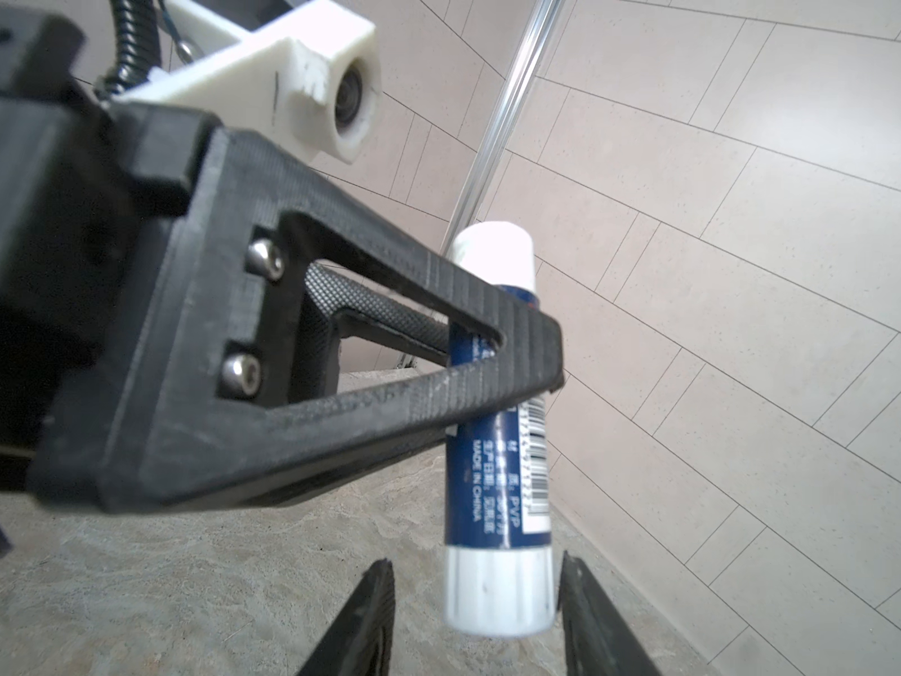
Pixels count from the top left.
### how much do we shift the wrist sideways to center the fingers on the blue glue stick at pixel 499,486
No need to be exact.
Close to 6 mm to the right.

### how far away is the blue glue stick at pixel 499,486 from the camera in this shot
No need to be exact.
I'd estimate 83 mm.

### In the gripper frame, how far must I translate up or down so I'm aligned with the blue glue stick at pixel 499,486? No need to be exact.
It's 28 mm up.

